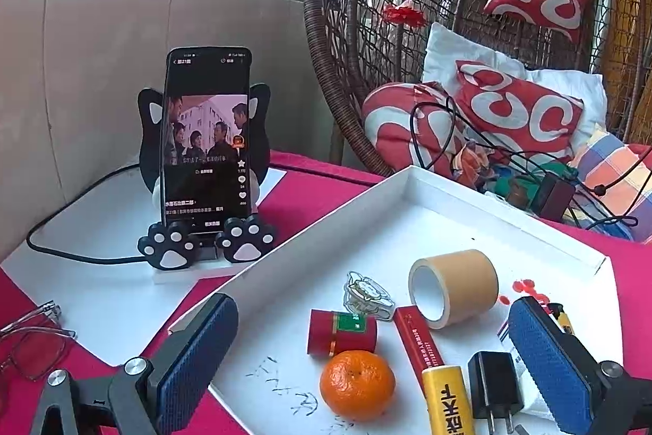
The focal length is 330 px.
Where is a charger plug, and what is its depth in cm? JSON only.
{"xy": [493, 383], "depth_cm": 17.1}
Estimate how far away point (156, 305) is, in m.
0.190
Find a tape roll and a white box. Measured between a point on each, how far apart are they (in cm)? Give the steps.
Tape roll: at (452, 288), depth: about 20.5 cm
White box: at (417, 213), depth: about 36.0 cm
Difference in the image plane: about 4.7 cm
Depth difference = 36.0 - 20.5 = 15.5 cm
Straight-line distance = sqrt(difference in the image plane^2 + depth difference^2) = sqrt(4.7^2 + 15.5^2) = 16.2 cm
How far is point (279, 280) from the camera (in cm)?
22.3
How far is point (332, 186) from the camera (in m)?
0.380
